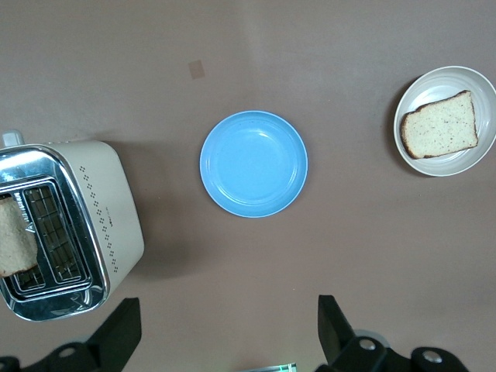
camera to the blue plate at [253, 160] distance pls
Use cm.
56.8
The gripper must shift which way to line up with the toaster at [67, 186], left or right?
left
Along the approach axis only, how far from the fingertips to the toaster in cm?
23.5
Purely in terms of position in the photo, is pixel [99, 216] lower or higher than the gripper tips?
higher
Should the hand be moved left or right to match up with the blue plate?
right
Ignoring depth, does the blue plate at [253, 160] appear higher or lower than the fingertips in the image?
higher
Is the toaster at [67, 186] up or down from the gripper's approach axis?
up
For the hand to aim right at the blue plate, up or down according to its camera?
up
